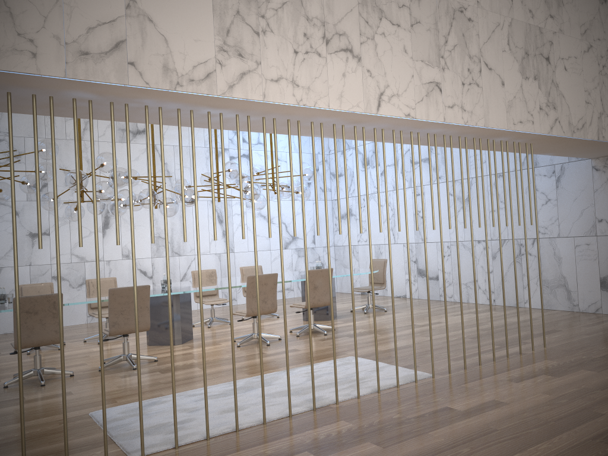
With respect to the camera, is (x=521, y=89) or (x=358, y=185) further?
(x=521, y=89)

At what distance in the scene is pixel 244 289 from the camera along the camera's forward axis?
33.7 feet

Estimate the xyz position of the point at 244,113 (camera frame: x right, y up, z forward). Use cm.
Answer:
(-48, 94, 432)

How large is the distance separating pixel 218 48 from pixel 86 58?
93cm

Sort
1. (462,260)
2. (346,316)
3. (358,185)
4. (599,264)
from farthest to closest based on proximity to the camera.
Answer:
(462,260) > (346,316) > (599,264) > (358,185)

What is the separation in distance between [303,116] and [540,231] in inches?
252

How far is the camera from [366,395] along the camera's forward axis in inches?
188

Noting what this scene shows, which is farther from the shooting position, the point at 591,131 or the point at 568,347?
the point at 591,131

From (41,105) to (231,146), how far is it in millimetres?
8985

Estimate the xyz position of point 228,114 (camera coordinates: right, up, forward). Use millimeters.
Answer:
(-617, 934, 4326)

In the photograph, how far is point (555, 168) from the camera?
29.5 ft

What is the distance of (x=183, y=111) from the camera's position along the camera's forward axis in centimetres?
417

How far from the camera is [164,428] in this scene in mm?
4132

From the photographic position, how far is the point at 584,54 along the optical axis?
6.61 m

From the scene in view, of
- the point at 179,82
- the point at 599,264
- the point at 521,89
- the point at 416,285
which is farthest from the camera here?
the point at 416,285

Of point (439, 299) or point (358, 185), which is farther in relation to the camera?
point (439, 299)

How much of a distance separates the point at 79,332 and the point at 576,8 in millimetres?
9311

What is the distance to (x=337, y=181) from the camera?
4671 mm

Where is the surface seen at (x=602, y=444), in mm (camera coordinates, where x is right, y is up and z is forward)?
(1937, -1405, 3418)

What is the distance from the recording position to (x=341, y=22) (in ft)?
14.6

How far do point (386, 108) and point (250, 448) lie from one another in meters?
3.00

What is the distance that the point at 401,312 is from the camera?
9.81m

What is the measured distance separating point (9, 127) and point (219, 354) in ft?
14.3
